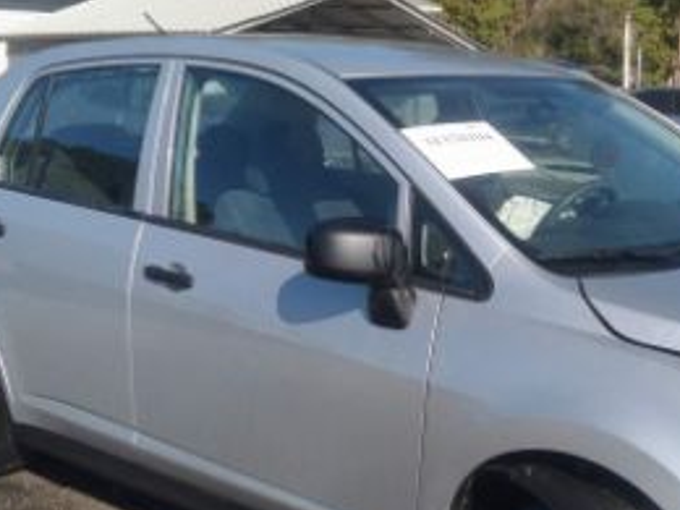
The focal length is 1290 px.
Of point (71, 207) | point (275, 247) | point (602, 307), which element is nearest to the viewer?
point (602, 307)

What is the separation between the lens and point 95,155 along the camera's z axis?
474cm

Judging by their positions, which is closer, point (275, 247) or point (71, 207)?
point (275, 247)

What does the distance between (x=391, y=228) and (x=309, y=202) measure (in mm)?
551

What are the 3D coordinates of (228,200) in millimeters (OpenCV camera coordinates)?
(-347, -169, 4189)

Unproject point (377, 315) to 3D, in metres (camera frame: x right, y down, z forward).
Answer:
(0.10, 0.17, 3.54)

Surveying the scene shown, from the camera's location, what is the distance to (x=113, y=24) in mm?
24296

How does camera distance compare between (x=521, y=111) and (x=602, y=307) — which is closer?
(x=602, y=307)

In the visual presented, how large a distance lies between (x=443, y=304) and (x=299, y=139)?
0.86 m

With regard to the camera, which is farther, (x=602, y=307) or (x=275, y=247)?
(x=275, y=247)

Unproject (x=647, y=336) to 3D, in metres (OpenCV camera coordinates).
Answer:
(0.74, 0.19, 3.07)

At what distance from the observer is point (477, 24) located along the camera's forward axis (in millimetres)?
41274

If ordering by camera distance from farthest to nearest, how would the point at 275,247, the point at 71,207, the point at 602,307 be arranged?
the point at 71,207, the point at 275,247, the point at 602,307

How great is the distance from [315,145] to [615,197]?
927 millimetres

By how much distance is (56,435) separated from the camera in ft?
16.0

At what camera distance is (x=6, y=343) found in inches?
198

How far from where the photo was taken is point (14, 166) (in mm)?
5143

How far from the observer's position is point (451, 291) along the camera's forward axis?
346 cm

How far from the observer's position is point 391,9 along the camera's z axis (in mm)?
21528

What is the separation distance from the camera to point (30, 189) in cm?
500

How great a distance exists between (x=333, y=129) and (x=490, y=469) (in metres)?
1.20

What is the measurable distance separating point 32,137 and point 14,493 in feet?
4.79

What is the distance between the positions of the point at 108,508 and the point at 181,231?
1484 mm
